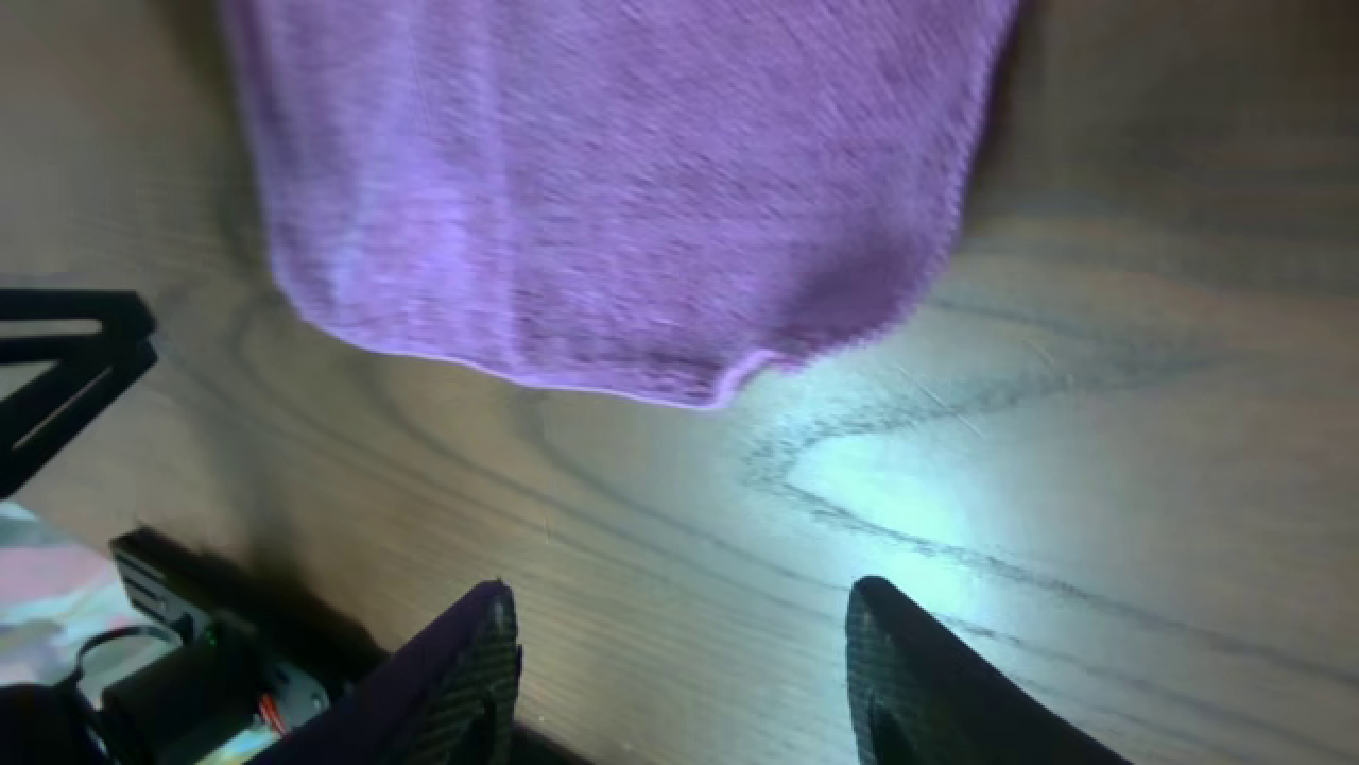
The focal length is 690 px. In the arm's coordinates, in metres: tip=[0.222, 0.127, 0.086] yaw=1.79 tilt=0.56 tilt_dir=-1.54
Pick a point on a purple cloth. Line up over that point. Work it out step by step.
Purple cloth: pixel (616, 194)
Spot straight below the gripper: (879, 409)
Gap right in the image ~ -0.079 m
Gap up in the image ~ 0.049 m
Image right, in the arm's axes = (cos(yaw), sin(yaw)) = (cos(1.79), sin(1.79)) = (-0.217, 0.976)
Image up, in the arm's axes = (-sin(yaw), cos(yaw)) = (-0.976, -0.217)
Move = gap right * image right + gap up * image up = -0.079 * (-0.217, 0.976) + 0.049 * (-0.976, -0.217) = (-0.031, -0.088) m
New position = tip + move = (0.222, 0.127) + (-0.031, -0.088) = (0.191, 0.039) m
Length of the move = sqrt((-0.031)**2 + (-0.088)**2) = 0.093 m
Already lined up (within 0.02 m)? 0.093 >= 0.02, so no
